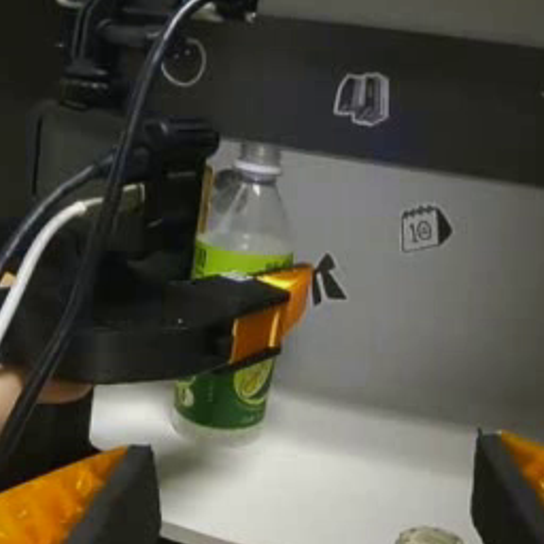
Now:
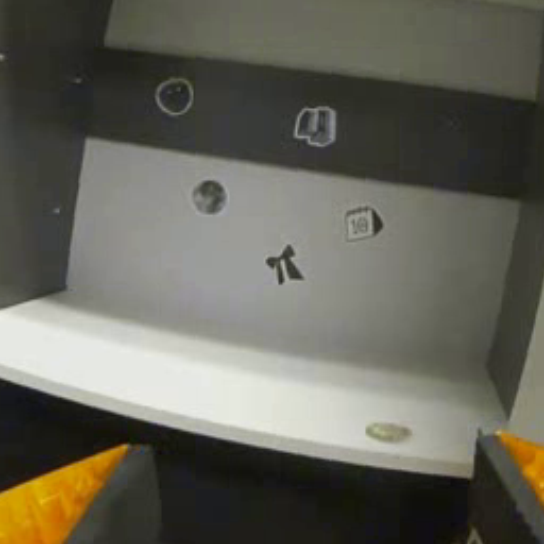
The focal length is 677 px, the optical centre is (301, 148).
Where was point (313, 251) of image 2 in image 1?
[358, 264]
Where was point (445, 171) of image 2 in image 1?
[535, 161]
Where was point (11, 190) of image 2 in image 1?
out of view
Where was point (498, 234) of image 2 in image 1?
out of view
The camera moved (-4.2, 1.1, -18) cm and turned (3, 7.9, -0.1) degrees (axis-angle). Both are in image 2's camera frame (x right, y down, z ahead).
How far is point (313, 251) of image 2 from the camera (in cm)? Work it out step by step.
Same point in image 1: (358, 264)
Lens distortion: too large to triangulate
Depth: about 71.4 cm
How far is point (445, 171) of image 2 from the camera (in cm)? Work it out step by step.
Same point in image 1: (535, 161)
Lens distortion: too large to triangulate
Depth: about 69.7 cm
